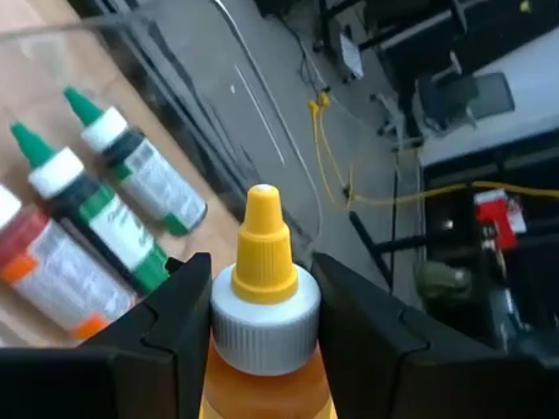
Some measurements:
So how long's the cap (meters)? Return JSON.
Answer:
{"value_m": 0.041}
What does the cap measure across (meters)? Return JSON.
Answer:
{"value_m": 0.023}
Find the distance between the cap and the camera. Answer in meters. Return JSON.
Answer:
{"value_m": 0.085}
